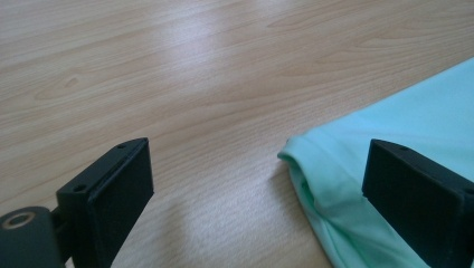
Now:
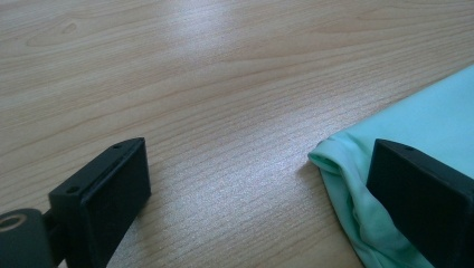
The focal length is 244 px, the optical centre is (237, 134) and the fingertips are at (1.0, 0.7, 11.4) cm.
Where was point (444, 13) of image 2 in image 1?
[387, 55]
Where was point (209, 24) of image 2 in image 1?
[191, 72]
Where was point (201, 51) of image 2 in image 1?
[184, 97]
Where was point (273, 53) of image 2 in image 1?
[244, 96]
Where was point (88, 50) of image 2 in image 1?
[88, 101]
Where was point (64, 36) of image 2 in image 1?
[67, 89]
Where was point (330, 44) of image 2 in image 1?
[293, 85]
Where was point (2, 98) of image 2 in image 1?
[15, 147]
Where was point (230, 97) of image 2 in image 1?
[208, 136]
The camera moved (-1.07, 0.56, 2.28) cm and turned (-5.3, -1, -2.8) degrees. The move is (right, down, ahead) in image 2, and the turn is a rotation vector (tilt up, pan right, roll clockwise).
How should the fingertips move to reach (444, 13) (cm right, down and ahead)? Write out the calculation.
In image 1: (387, 55)
Lens distortion: small
With the camera's turn undone = (387, 55) rotated by (5.3, 1, 2.8) degrees = (403, 36)
Shift in x = 403 - 444 = -41 px
Pixels from centre = 403 - 237 = 166 px
Depth = (focal length * move right - pixels from centre * move ahead) / shift = (244 * (-1.07) - 166 * 2.28) / (-41) = (-261.08 - 378.48) / (-41) = -639.56 / (-41) = 15.6 cm
Right of the camera ~ 13.4 cm
Down from the camera ~ -7.8 cm
From the fingertips = (right, down, depth) - fingertips = (13.4, -7.8, 15.6) - (1.0, 0.7, 11.4) = (12.4, -8.5, 4.2) cm
Between the fingers? no
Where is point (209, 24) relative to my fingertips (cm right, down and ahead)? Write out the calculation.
In image 1: (191, 72)
Lens distortion: small, but the point shifts too little to triangulate reliably
Depth by eye ~ 14.7 cm
Right of the camera = (x - centre x) * depth / focal length = (209 - 237) * 14.7 / 244 = -1.7 cm
Down from the camera = (y - centre y) * depth / focal length = (24 - 134) * 14.7 / 244 = -6.6 cm
From the fingertips = (right, down, depth) - fingertips = (-1.7, -6.6, 14.7) - (1.0, 0.7, 11.4) = (-2.7, -7.3, 3.3) cm
Between the fingers? no
